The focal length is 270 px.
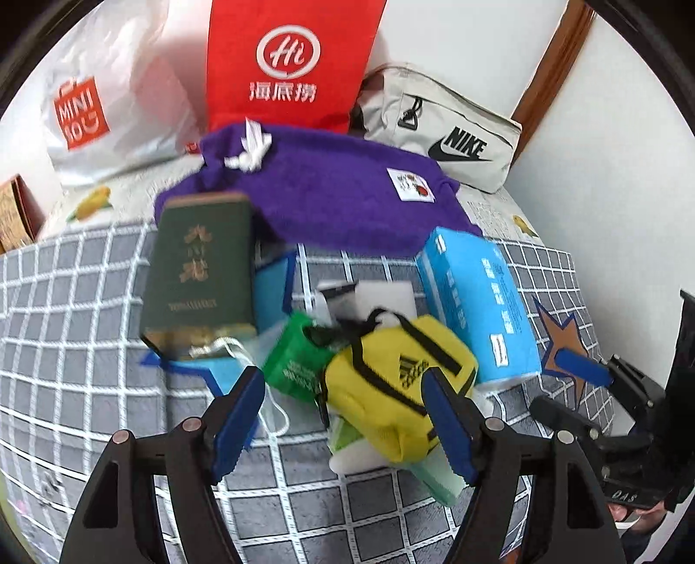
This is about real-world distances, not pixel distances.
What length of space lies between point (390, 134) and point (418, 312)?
0.984 ft

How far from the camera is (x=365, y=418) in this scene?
0.396ft

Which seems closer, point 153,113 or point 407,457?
point 407,457

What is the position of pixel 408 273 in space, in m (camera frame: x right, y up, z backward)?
(0.070, 0.030, -0.278)

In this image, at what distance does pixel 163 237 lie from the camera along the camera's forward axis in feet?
0.520

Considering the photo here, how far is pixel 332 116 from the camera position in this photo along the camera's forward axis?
0.339m

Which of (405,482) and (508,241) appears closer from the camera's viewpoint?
(405,482)

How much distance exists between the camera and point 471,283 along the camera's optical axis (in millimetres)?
215

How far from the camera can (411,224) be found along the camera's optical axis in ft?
1.031

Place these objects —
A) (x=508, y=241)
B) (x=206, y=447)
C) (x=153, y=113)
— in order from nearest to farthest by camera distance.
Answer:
(x=206, y=447) → (x=153, y=113) → (x=508, y=241)

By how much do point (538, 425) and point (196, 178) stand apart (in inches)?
17.48

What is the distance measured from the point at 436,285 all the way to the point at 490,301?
0.056 m

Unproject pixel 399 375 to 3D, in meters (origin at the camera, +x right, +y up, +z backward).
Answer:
(0.033, -0.043, -0.149)

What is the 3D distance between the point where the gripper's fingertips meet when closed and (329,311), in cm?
6.4

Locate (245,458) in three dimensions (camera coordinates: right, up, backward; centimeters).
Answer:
(-6.8, -10.9, -15.3)

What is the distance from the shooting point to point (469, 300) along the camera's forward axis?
8.15 inches

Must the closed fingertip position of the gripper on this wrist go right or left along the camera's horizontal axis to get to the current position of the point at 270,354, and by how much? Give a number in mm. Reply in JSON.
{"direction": "left", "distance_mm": 46}

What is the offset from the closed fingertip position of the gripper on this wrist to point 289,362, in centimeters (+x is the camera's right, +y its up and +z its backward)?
(-3.3, -0.4, -3.4)

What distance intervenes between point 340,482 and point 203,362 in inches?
5.40

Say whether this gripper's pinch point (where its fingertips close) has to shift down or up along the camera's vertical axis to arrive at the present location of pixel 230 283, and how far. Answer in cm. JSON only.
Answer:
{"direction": "up", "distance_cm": 4.6}

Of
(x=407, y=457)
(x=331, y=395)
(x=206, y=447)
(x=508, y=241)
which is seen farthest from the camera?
(x=508, y=241)

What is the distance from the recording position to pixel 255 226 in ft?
0.746

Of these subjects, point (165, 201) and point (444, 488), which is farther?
point (165, 201)

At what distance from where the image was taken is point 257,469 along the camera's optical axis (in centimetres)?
15.1

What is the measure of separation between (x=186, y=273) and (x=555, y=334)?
44.3cm

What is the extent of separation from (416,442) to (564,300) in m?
0.435

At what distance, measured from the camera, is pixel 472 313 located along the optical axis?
0.656ft
